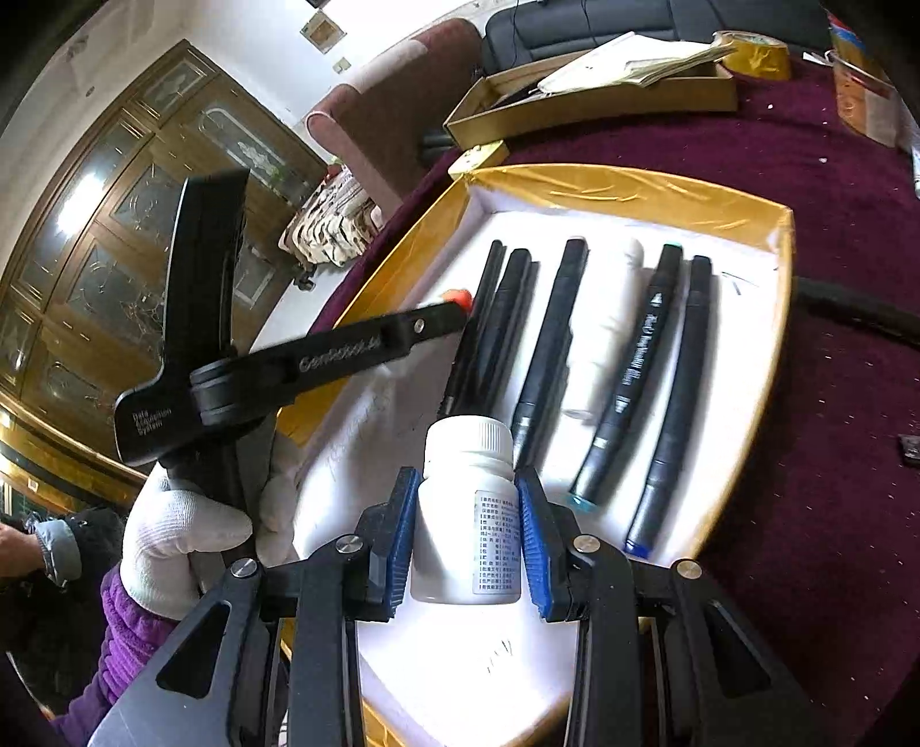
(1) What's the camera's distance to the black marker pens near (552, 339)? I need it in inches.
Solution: approx. 6.4 inches
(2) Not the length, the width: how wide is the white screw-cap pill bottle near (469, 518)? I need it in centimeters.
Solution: approx. 3.1 centimeters
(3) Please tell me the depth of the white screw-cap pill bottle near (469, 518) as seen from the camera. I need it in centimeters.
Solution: approx. 9.7 centimeters
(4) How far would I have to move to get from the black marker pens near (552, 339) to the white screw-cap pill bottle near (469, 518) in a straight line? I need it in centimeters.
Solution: approx. 9.9 centimeters
